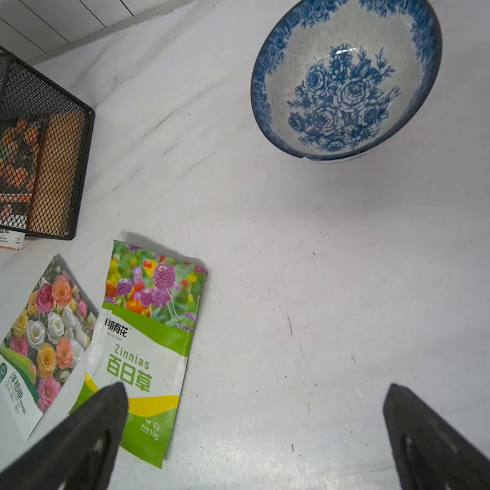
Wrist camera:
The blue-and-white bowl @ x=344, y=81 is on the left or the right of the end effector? right
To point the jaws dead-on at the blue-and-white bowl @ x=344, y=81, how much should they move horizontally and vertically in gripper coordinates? right by 6.8 centimetres, up by 10.0 centimetres
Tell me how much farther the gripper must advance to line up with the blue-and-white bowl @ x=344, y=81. approximately 19.2 centimetres
